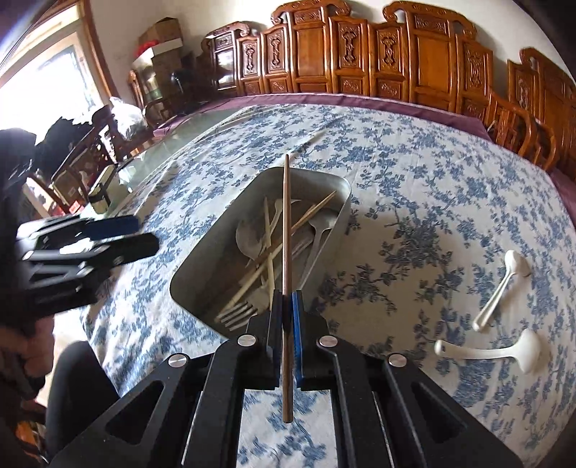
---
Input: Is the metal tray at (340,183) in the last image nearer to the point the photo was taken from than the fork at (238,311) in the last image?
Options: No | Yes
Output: No
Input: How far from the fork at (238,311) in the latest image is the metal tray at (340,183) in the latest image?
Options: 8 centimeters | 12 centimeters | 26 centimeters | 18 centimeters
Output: 18 centimeters
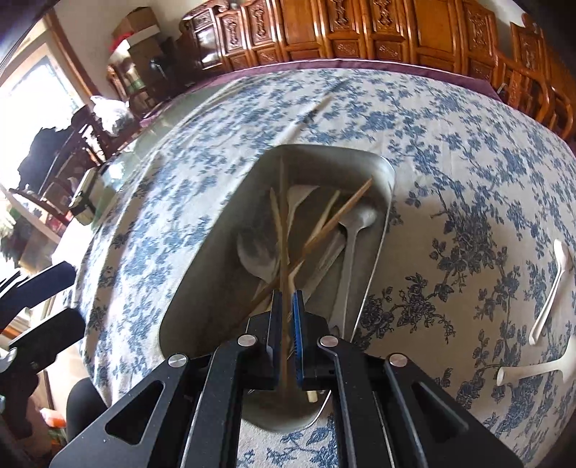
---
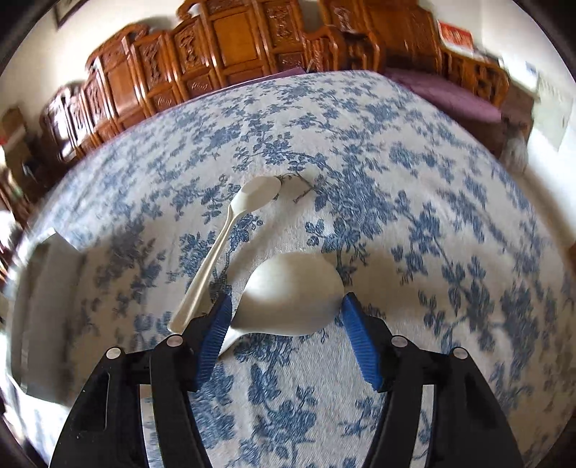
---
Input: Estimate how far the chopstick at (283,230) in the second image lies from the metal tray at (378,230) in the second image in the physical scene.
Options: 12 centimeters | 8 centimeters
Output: 8 centimeters
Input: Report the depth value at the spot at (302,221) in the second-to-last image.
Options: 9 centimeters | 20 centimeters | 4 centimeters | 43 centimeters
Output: 20 centimeters
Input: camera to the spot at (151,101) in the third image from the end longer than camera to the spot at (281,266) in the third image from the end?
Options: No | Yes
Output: Yes
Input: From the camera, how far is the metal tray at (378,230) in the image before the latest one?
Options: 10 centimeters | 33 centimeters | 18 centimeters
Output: 18 centimeters
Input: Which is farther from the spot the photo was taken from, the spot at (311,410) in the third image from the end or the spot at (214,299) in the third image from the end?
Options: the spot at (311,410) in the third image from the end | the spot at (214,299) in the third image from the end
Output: the spot at (214,299) in the third image from the end
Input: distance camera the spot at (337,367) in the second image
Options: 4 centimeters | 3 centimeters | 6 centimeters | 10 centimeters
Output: 6 centimeters
